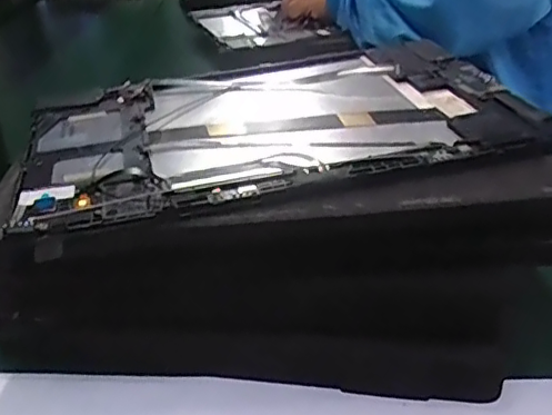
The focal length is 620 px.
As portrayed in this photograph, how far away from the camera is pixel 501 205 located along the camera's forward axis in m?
0.24

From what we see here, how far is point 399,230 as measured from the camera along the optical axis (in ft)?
0.81

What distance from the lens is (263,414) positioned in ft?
0.89

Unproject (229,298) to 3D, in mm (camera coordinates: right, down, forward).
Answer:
(-20, 39, 266)

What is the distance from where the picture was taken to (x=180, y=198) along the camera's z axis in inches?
9.73

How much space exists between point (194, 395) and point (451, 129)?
16.8 cm

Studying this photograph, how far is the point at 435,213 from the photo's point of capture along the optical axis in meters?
0.25

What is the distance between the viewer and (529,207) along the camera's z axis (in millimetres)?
247

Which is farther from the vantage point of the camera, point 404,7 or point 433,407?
point 404,7

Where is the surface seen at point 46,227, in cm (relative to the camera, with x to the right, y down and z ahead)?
(-8.9, 0.8, 23.8)

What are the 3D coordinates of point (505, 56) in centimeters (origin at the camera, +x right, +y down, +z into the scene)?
(27.5, -18.1, 76.2)

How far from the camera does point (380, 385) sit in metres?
0.27

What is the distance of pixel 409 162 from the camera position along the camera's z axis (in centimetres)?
26.0

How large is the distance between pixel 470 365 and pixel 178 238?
135mm

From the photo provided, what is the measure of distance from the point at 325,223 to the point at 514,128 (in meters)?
0.10

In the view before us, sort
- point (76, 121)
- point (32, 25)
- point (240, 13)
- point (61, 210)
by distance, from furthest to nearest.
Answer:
1. point (32, 25)
2. point (240, 13)
3. point (76, 121)
4. point (61, 210)

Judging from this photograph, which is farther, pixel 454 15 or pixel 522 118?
pixel 454 15

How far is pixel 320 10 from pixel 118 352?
579 millimetres

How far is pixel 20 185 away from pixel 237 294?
10.6 centimetres

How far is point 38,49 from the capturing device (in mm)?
1937

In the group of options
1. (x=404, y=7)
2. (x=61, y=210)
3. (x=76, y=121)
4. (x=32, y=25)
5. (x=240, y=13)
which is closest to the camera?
(x=61, y=210)

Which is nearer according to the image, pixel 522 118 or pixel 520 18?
pixel 522 118

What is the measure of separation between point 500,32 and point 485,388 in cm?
57.0
